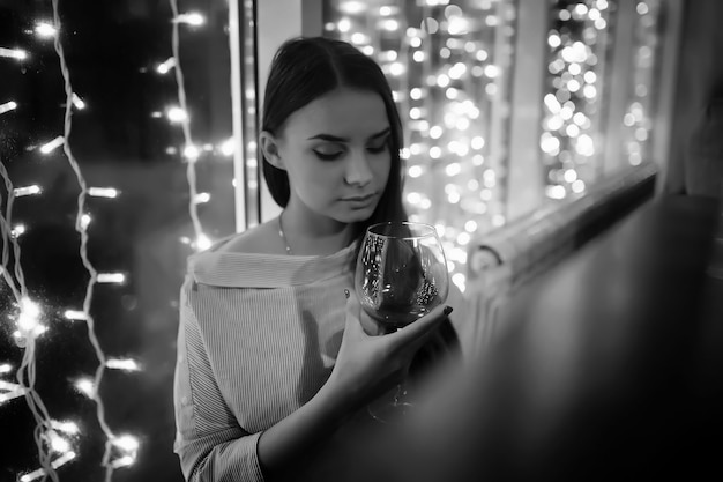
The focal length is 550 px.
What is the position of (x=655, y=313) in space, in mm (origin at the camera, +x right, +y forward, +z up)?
(481, 903, -119)

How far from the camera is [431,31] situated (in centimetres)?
238

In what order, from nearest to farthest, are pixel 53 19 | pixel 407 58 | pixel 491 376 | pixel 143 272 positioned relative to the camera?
pixel 491 376 → pixel 53 19 → pixel 143 272 → pixel 407 58

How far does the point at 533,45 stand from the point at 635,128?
241 centimetres

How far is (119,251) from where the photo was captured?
1.11 meters

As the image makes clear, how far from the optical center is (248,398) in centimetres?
83

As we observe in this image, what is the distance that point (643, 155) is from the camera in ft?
16.4

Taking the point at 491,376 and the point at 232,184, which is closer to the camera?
the point at 491,376

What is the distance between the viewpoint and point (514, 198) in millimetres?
3197

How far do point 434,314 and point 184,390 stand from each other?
42cm

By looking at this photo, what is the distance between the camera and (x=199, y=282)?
33.6 inches

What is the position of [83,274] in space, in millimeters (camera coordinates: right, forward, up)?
(-519, 1032, -63)

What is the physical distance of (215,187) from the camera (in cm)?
128

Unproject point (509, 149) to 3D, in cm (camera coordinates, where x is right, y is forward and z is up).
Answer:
(85, 314, 52)

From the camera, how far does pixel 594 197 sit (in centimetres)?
240

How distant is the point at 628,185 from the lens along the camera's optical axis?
106 inches

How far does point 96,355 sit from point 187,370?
341 millimetres

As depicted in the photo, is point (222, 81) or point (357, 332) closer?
point (357, 332)

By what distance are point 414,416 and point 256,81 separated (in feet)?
2.89

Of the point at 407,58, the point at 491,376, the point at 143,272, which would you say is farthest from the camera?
the point at 407,58

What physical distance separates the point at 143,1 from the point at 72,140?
1.06ft

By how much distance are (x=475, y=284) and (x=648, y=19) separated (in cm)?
421

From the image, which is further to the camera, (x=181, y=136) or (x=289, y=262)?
(x=181, y=136)
